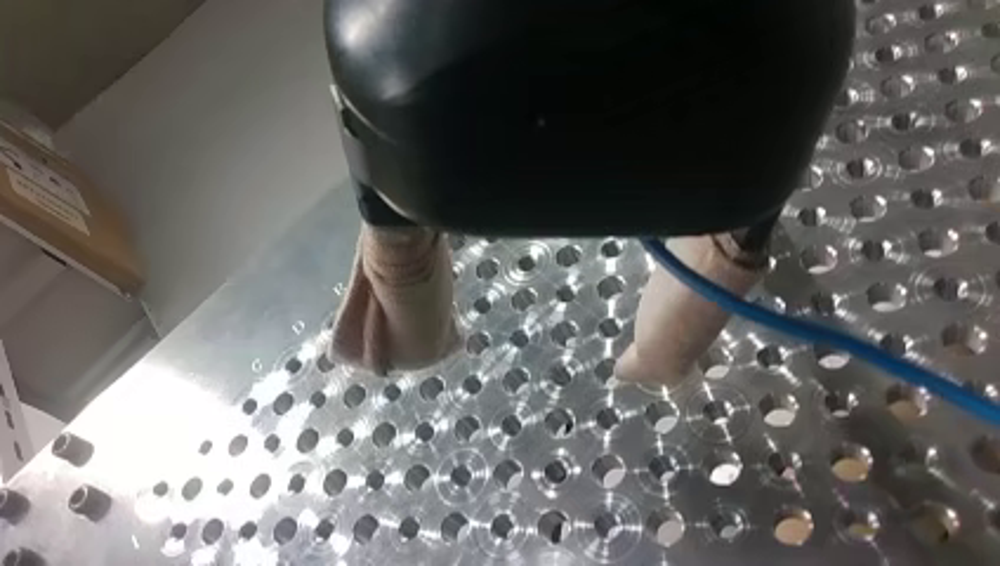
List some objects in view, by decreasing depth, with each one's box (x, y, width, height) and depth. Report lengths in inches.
1. cardboard box: [0, 123, 144, 172]; 53.3 in
2. dark metal bolt: [52, 432, 42, 35]; 10.6 in
3. dark metal bolt: [0, 488, 31, 36]; 10.4 in
4. dark metal bolt: [68, 486, 43, 35]; 9.8 in

